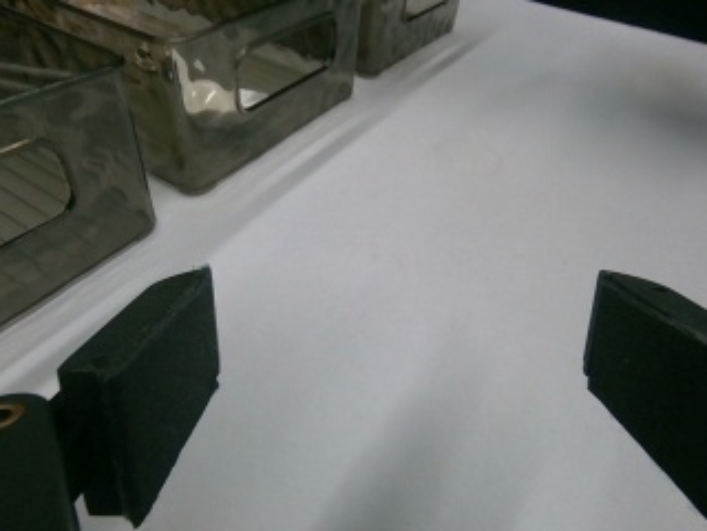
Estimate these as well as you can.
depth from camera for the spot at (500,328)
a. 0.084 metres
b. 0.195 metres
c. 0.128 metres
b. 0.195 metres

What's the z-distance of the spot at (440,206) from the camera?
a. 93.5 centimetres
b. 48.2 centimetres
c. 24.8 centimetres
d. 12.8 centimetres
c. 24.8 centimetres

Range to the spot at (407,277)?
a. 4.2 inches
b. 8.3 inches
b. 8.3 inches

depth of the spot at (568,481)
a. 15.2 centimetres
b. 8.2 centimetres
a. 15.2 centimetres

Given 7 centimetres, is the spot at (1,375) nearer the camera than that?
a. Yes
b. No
b. No

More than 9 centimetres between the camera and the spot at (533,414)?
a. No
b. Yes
b. Yes

